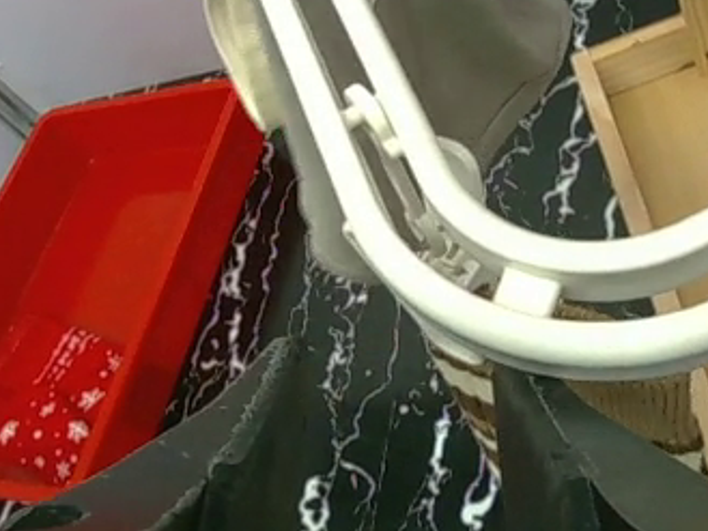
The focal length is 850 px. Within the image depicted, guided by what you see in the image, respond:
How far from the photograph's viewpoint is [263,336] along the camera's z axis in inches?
29.42

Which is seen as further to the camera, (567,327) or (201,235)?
(201,235)

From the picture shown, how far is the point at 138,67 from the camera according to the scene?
104.4 cm

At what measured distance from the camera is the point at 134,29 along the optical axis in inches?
38.67

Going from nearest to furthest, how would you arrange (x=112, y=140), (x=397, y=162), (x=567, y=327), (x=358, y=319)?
(x=567, y=327) < (x=397, y=162) < (x=358, y=319) < (x=112, y=140)

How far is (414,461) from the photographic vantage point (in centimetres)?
61.5

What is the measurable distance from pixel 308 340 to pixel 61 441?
232 millimetres

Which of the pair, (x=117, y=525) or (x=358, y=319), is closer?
(x=117, y=525)

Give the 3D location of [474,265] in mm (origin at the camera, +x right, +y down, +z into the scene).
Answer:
(20, 0, 140)

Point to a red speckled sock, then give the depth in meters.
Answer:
(46, 383), 0.810 meters

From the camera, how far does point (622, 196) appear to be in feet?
1.956

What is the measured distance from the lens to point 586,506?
7.8cm

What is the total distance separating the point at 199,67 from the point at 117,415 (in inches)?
19.45

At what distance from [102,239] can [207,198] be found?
19.6cm

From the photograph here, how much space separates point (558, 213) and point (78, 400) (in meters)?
0.453

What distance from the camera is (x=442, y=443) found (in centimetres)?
61.1

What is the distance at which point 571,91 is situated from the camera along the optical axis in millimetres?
742

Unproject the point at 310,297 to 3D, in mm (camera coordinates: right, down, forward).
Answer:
(-37, 28, 748)
